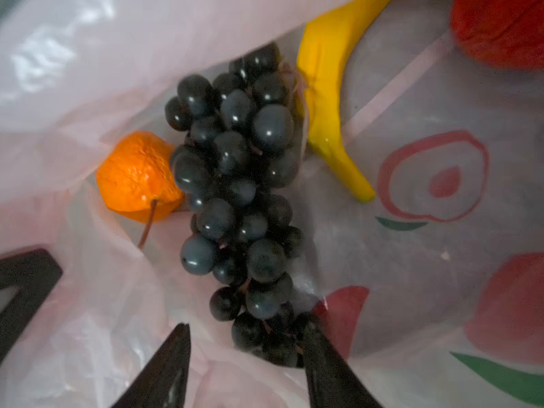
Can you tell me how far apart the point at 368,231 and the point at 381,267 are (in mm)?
20

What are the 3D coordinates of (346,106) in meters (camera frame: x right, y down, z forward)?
(0.043, -0.053, 0.139)

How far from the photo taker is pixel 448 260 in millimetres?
128

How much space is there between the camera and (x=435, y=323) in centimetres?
13.0

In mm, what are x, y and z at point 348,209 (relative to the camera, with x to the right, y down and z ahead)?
(44, 3, 139)

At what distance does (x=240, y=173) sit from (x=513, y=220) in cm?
13.2

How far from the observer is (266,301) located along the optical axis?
4.36 inches

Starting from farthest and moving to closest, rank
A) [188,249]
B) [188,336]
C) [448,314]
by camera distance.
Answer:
[448,314] → [188,249] → [188,336]

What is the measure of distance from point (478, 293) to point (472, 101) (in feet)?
0.294

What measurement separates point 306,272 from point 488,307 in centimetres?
8.8

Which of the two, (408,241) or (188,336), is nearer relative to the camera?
(188,336)

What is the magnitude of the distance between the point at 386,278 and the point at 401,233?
0.97 inches

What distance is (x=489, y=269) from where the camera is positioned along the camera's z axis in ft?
0.411

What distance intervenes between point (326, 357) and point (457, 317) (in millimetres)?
95

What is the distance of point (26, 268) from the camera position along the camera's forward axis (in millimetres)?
85

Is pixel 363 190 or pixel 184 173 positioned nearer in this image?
pixel 184 173

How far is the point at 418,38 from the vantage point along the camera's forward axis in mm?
133

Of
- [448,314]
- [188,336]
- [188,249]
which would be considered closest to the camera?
[188,336]

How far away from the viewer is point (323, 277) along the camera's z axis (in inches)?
5.58

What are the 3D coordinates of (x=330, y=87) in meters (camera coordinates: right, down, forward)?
(0.029, -0.056, 0.121)

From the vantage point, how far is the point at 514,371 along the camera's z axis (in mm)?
124

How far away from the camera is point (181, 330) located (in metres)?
0.082
